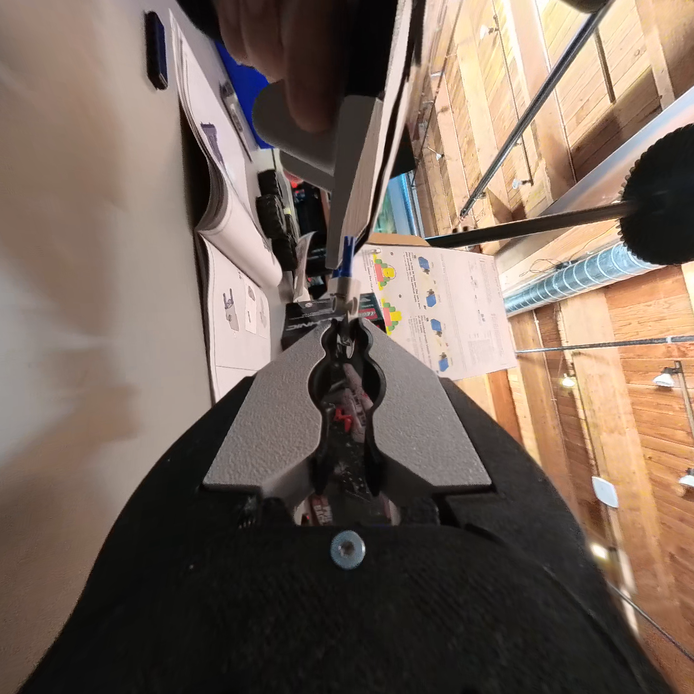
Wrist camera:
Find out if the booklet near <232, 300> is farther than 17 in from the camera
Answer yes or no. No
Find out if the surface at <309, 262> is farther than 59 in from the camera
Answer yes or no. No
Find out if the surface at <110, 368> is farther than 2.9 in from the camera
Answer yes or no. Yes
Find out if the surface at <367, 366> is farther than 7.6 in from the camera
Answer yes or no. No
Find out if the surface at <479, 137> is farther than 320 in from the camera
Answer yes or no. No
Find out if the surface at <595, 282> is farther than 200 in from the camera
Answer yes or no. No
